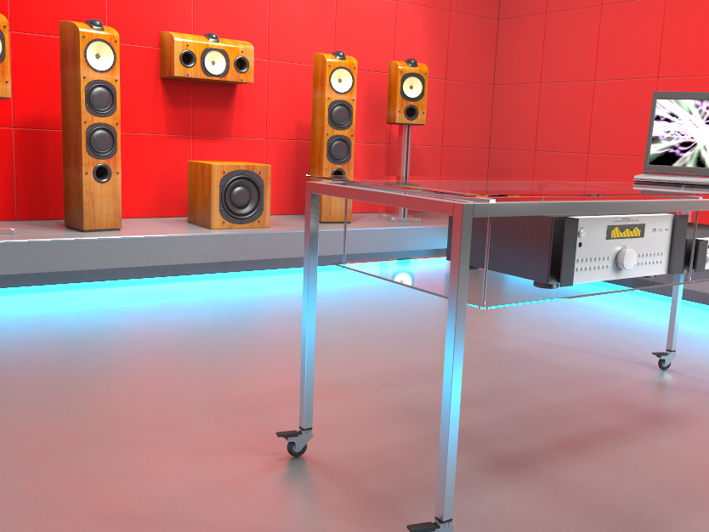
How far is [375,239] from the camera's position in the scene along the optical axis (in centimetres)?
459

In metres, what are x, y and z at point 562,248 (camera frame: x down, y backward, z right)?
(-0.04, -1.57, 0.44)

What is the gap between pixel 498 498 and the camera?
5.49ft

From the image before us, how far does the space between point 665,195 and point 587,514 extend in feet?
2.36

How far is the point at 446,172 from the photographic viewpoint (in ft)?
19.2

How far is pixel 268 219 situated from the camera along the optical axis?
14.3 ft

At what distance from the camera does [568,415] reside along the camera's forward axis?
2.21 m

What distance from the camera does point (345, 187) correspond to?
5.33ft

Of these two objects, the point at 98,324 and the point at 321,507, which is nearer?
the point at 321,507

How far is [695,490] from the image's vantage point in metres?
1.74

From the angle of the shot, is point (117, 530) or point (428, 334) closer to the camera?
point (117, 530)

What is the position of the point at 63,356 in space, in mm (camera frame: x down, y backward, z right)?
(309, -2615, -992)

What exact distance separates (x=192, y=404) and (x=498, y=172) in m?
4.27

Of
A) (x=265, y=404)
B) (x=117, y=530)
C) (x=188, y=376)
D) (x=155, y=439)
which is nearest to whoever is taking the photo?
(x=117, y=530)

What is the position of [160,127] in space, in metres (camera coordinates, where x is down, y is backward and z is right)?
(-0.83, -4.56, -1.16)

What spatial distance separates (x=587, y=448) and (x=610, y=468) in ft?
0.41

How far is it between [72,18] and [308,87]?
1511 millimetres

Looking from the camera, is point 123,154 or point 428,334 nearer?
point 428,334

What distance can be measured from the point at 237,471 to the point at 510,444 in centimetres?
72

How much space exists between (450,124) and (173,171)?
2.23 m

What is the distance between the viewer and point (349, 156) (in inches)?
184

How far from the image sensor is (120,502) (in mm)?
1608

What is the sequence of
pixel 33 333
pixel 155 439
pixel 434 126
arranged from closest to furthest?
pixel 155 439 < pixel 33 333 < pixel 434 126
